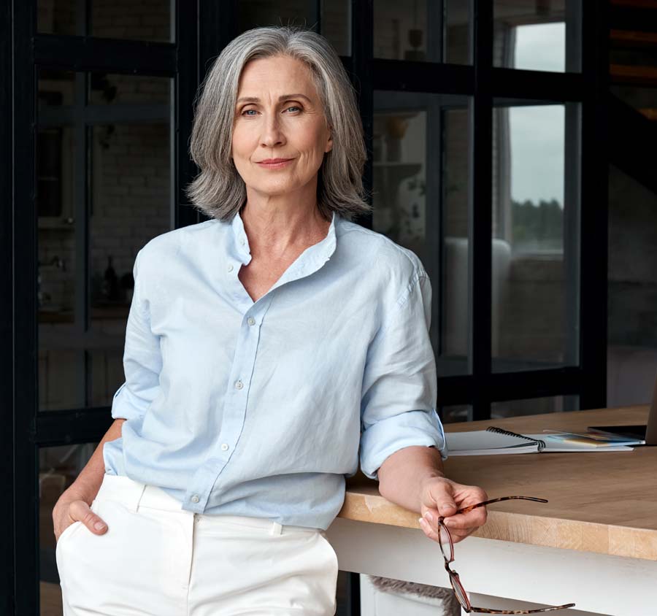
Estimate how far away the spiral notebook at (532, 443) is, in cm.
413.0
